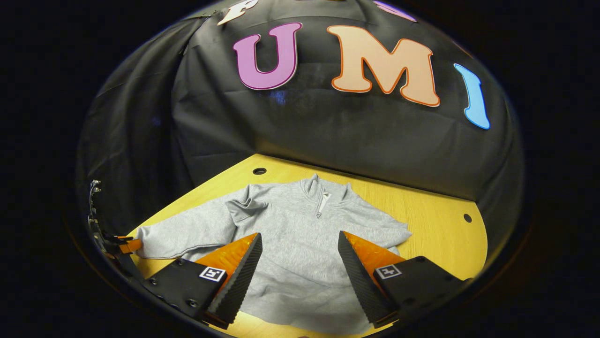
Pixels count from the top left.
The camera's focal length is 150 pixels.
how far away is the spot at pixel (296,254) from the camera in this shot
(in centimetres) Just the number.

25.4

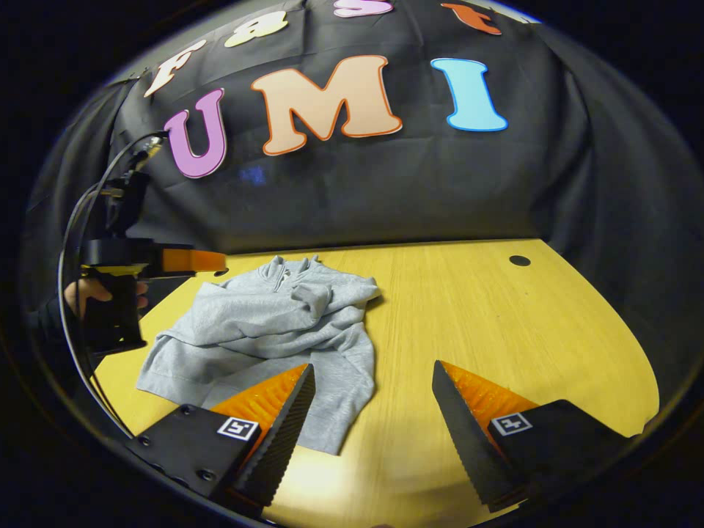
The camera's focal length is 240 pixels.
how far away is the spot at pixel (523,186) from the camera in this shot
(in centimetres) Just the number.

49.1

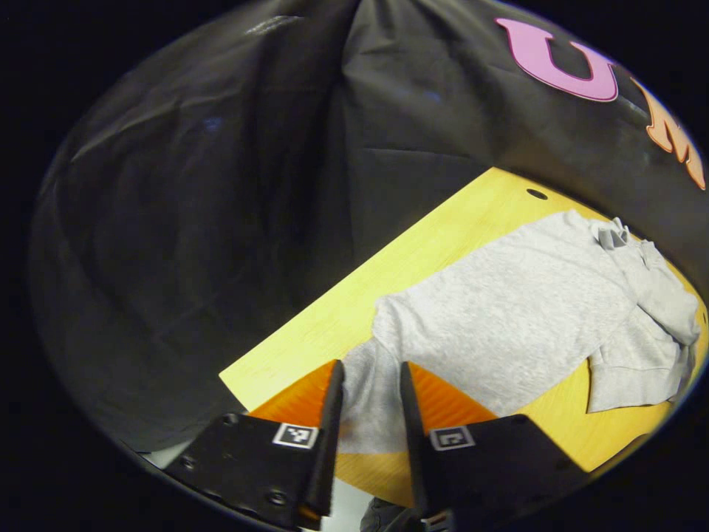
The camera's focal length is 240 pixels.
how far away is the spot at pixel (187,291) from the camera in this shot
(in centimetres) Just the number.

35.0

